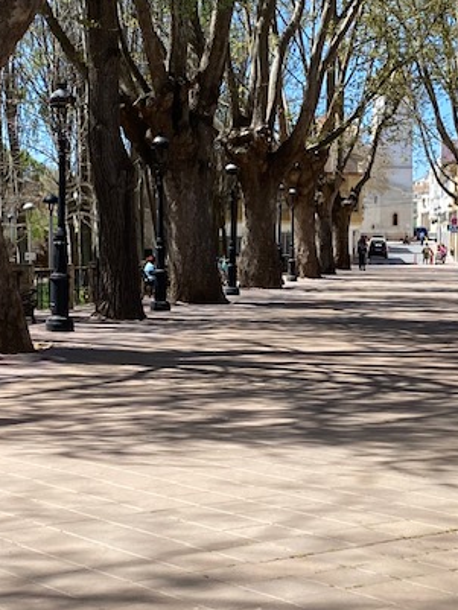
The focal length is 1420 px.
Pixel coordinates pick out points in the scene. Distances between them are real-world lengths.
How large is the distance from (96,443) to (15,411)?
6.14 feet

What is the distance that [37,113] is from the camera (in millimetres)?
44317

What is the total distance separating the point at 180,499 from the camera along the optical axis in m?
7.54

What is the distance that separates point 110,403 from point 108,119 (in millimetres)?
10778

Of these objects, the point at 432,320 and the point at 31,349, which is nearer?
the point at 31,349

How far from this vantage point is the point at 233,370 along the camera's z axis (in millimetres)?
14872

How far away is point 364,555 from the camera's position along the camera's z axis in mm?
6241

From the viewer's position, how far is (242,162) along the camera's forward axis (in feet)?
108

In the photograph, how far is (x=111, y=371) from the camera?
47.7 ft

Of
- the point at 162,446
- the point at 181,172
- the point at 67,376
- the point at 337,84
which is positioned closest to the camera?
the point at 162,446

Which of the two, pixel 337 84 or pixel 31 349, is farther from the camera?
pixel 337 84

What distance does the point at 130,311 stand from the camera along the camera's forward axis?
2280 cm

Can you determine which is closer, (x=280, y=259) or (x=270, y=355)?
(x=270, y=355)

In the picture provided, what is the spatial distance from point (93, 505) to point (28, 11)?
842 centimetres

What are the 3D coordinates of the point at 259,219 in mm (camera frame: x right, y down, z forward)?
(724, -2026, 33857)

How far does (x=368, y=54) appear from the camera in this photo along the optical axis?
44789mm

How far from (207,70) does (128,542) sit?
21.0 meters

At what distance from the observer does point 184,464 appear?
344 inches

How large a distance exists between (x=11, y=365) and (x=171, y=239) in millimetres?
13537

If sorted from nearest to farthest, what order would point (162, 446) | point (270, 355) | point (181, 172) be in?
point (162, 446)
point (270, 355)
point (181, 172)

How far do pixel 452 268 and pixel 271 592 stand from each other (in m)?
69.5

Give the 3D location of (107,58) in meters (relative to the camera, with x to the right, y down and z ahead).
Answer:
(-1.84, -3.72, 21.57)

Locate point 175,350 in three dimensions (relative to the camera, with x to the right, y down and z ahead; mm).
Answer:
(-647, 555, 17365)
